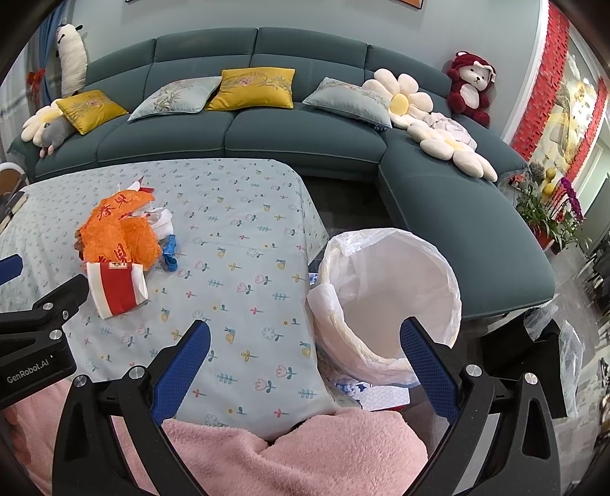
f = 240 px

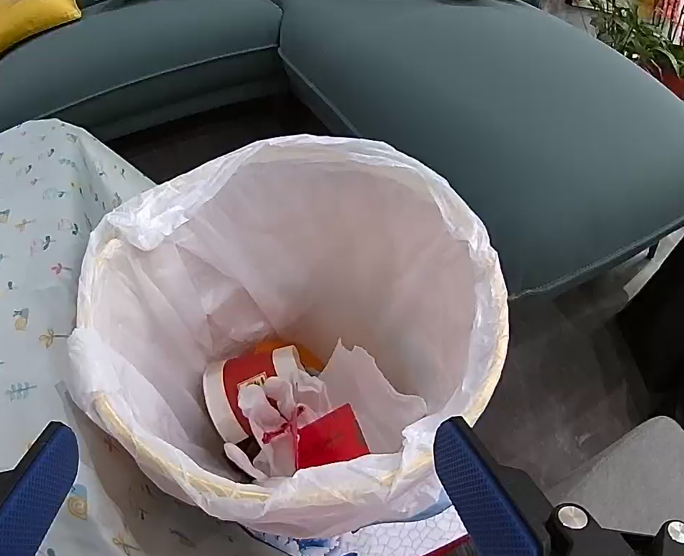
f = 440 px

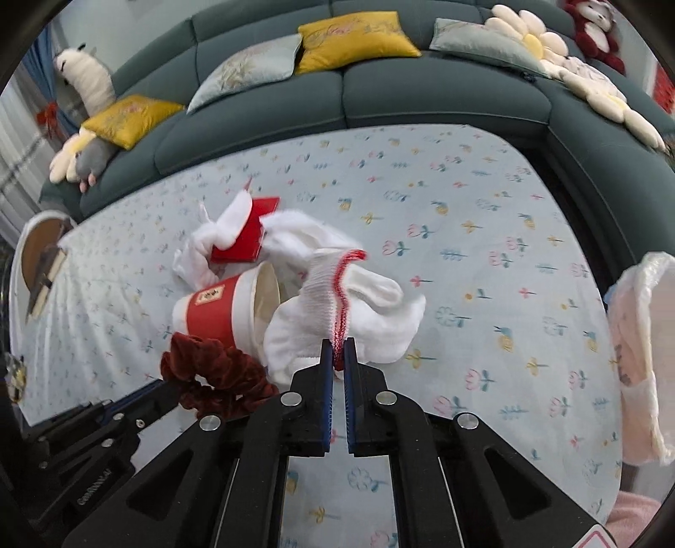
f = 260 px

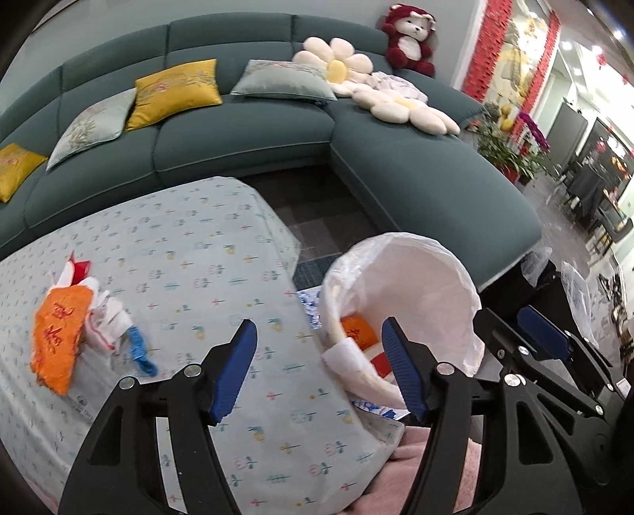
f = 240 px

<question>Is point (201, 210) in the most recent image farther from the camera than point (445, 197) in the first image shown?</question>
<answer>No</answer>
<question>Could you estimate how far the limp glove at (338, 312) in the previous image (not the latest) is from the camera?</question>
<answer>Approx. 138 mm</answer>
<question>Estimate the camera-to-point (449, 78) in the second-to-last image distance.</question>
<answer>Approx. 537 mm</answer>
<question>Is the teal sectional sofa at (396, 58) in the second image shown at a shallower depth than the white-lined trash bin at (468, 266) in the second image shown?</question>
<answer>No</answer>
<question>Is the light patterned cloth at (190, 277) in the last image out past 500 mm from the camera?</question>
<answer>No</answer>
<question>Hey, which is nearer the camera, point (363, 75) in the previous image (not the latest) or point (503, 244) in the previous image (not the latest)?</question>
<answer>Point (503, 244) in the previous image (not the latest)</answer>
